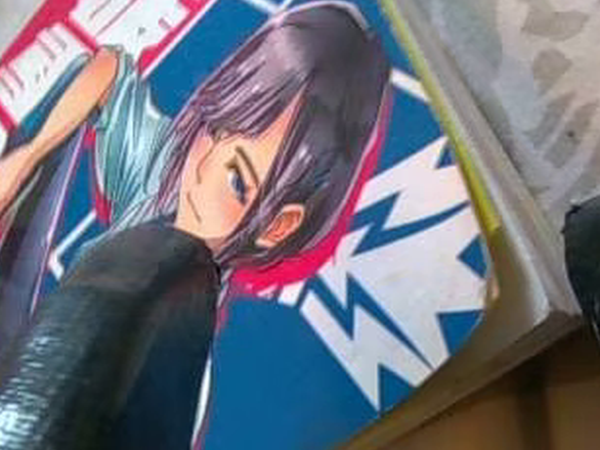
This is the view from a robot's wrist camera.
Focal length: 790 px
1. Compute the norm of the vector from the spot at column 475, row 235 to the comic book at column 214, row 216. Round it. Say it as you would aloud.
two inches
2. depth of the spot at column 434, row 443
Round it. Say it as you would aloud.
four inches
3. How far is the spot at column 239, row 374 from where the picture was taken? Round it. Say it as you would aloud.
five inches
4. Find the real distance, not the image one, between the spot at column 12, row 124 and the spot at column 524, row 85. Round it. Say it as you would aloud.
five inches
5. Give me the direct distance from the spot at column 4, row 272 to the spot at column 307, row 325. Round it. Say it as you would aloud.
four inches
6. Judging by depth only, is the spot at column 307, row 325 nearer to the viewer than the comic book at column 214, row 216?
yes
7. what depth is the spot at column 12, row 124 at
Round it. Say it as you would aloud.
eight inches
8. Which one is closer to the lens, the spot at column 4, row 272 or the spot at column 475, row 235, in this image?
the spot at column 475, row 235
